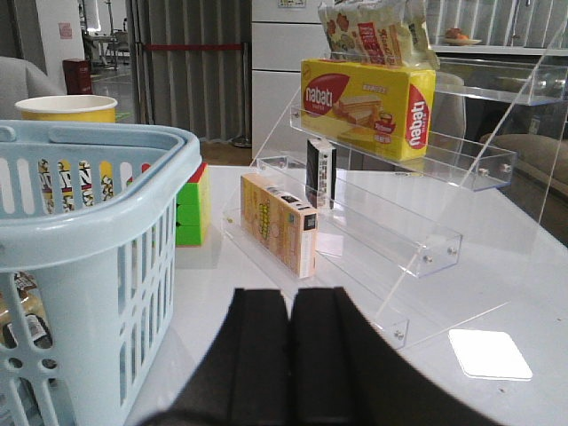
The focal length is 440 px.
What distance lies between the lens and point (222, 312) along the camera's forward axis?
45.0 centimetres

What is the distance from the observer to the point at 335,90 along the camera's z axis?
0.53 m

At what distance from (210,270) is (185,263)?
0.121ft

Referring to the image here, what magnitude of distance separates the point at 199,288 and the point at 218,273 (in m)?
0.04

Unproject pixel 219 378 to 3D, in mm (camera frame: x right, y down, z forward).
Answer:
(-11, 31, 77)

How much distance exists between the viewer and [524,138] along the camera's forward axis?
39.4 centimetres

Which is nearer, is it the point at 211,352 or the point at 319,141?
the point at 211,352

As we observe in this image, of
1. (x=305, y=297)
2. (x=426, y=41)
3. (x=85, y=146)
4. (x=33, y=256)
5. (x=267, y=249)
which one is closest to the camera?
(x=305, y=297)

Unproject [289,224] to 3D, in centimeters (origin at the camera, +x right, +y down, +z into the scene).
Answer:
(1.0, 2.4, 49.6)

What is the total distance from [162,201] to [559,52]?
0.35 metres

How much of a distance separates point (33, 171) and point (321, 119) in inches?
13.04

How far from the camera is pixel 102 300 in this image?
24.6 cm

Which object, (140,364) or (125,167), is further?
(125,167)

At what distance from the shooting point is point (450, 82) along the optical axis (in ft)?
1.50

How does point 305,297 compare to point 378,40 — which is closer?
point 305,297

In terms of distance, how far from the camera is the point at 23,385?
10.24 inches

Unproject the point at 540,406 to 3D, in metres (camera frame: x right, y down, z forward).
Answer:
(0.204, 0.160, 0.346)

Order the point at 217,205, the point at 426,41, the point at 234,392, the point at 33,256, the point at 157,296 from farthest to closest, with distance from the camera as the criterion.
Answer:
the point at 217,205, the point at 426,41, the point at 157,296, the point at 33,256, the point at 234,392

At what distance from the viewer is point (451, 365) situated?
388mm

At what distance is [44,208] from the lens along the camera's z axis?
41.6 cm

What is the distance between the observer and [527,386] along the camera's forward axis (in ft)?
1.20

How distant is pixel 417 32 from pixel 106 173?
35.5 cm

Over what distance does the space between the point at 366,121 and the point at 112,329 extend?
0.34 meters
